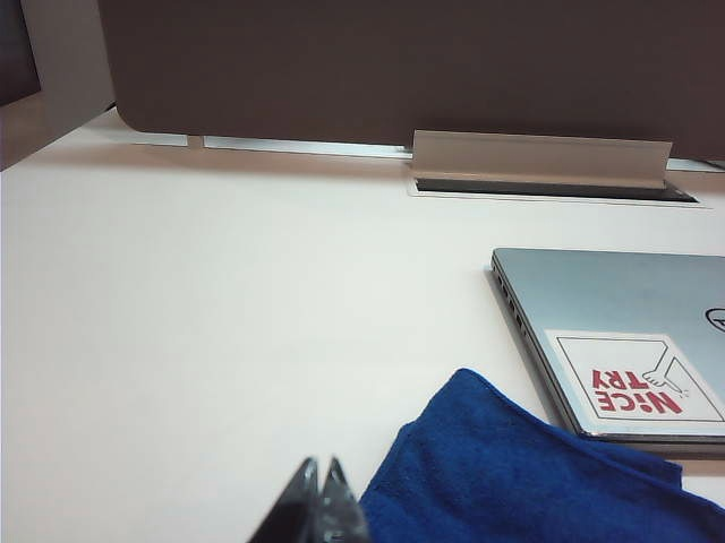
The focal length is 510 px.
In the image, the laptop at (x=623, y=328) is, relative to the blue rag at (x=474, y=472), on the right.
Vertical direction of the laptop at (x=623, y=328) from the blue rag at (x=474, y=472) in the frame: up
